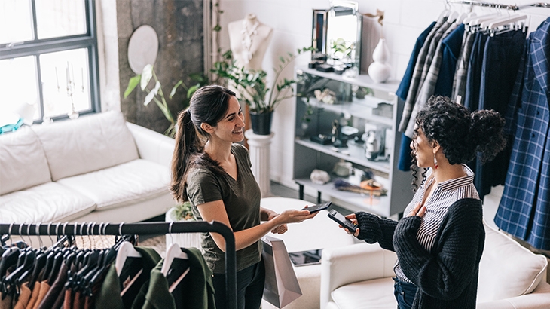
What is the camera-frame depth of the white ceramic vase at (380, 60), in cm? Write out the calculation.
Edge pixels: (380, 38), (379, 83)
Real size across the line of sight ~ 29.5 cm
Size in the image = sqrt((380 - 379)**2 + (83 - 38)**2) = 45 px
Focal length ~ 630 px
Distance from the camera = focal length * real size / size in the image = 630 * 29.5 / 45 = 413.0 cm
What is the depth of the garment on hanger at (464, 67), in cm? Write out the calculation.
Edge pixels: (469, 30), (456, 102)
Real size across the line of sight ~ 41.3 cm
Size in the image = sqrt((469 - 456)**2 + (102 - 30)**2) = 73 px
Distance from the camera = focal length * real size / size in the image = 630 * 41.3 / 73 = 356.4 cm
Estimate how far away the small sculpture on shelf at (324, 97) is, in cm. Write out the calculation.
Edge pixels: (315, 96), (336, 96)
Real size across the line of sight ~ 15.1 cm
Size in the image = 336 - 315 = 21 px
Distance from the camera = focal length * real size / size in the image = 630 * 15.1 / 21 = 453.0 cm
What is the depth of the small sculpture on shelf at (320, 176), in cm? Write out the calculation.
Edge pixels: (309, 177), (330, 177)
Real size across the line of sight ~ 15.9 cm
Size in the image = 330 - 309 = 21 px
Distance from the camera = focal length * real size / size in the image = 630 * 15.9 / 21 = 477.0 cm
